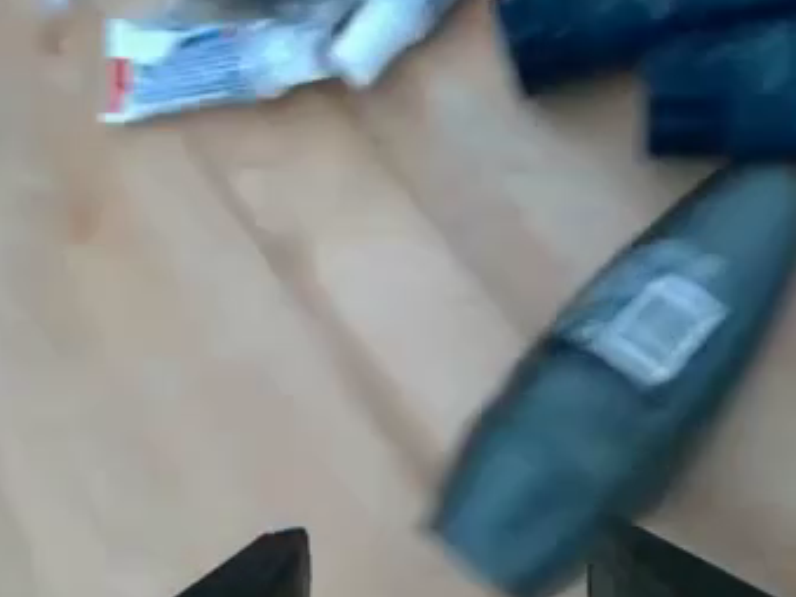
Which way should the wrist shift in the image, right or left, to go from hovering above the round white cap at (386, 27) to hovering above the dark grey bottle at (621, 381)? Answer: right
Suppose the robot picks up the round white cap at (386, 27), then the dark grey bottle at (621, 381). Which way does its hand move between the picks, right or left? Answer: right
